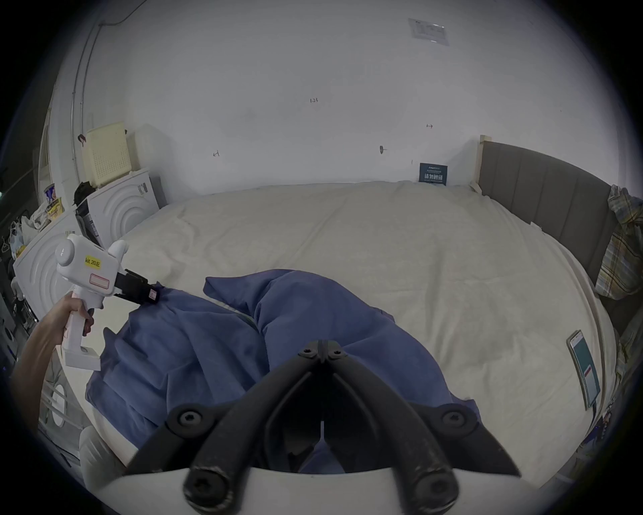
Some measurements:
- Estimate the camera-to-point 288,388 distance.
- about 6.5 cm
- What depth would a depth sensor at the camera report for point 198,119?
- about 82.6 cm
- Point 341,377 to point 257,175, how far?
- about 115.7 cm
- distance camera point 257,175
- about 102.1 cm
